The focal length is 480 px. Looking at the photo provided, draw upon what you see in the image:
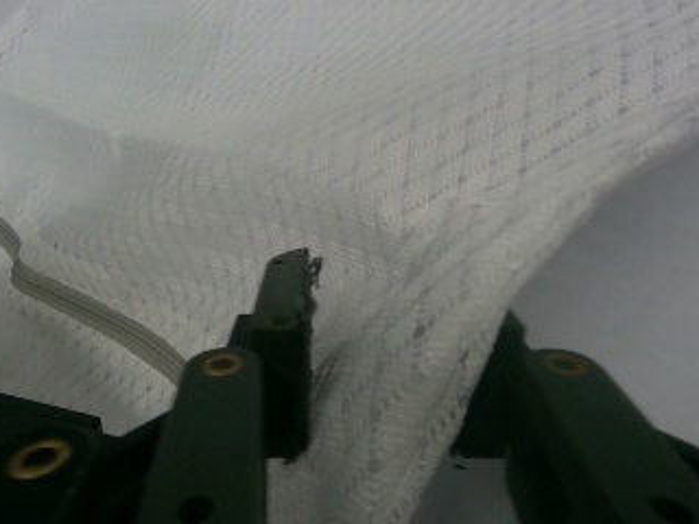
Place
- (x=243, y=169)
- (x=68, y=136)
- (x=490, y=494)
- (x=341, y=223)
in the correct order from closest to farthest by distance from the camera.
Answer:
(x=490, y=494) < (x=341, y=223) < (x=243, y=169) < (x=68, y=136)

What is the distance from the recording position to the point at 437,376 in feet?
0.263

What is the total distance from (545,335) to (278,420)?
74mm

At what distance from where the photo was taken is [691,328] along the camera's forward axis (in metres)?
0.106

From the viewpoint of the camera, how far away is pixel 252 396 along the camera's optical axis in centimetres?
6.2

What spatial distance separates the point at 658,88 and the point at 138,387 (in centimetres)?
15.0

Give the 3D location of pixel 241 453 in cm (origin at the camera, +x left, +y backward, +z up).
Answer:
(1.2, -5.2, -2.1)

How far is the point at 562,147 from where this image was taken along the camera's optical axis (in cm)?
9.8

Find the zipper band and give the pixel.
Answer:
(79, 313)

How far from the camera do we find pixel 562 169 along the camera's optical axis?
9.5 cm

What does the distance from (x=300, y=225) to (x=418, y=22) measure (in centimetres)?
8.9

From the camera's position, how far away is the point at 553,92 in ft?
0.357

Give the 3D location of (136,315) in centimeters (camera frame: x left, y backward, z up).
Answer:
(7.2, -15.6, -1.8)

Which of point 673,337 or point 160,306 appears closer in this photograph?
point 673,337

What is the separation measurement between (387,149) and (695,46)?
0.224 ft

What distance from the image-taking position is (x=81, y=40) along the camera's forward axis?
255mm

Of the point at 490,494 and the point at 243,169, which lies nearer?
the point at 490,494

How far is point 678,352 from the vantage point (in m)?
0.106
